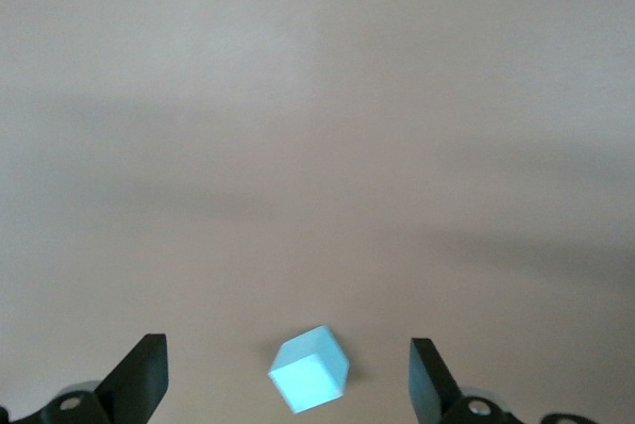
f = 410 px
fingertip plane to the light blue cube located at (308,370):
0.269 metres.
